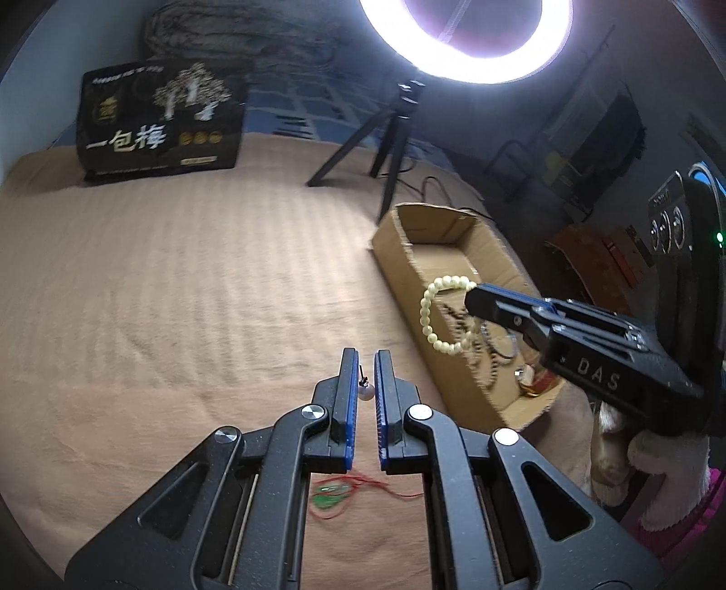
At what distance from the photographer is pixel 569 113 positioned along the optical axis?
1.19 m

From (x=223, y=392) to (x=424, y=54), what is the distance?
1.250 ft

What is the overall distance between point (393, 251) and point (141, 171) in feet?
1.10

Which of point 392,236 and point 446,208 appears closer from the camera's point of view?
point 392,236

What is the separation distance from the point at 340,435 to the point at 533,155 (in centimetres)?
206.2

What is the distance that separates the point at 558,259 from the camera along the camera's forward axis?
1.41m

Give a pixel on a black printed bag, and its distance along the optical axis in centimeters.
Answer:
[161, 123], 22.5 centimeters

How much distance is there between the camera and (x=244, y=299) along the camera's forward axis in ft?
0.77

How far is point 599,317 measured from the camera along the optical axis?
13.1cm

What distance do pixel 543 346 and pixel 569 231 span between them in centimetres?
172.7

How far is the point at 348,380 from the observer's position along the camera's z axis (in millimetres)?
94

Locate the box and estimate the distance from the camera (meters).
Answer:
[395, 254], 0.276 meters

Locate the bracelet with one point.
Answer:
(424, 319)

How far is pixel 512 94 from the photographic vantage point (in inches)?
52.73

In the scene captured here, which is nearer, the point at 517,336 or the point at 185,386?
the point at 185,386

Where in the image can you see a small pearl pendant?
(365, 391)

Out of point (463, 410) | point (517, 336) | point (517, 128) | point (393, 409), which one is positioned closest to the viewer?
point (393, 409)

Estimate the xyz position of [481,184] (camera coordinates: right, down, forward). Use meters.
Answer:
(0.761, -0.654, 1.603)

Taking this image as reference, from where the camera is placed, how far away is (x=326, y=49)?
716 mm

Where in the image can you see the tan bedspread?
(182,295)

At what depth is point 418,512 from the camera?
0.573 feet

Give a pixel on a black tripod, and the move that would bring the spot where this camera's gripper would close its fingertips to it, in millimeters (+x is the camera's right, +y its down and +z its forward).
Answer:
(386,136), offset (33, -252, 234)

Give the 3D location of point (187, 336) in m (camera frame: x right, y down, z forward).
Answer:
(-0.144, 0.042, 0.192)
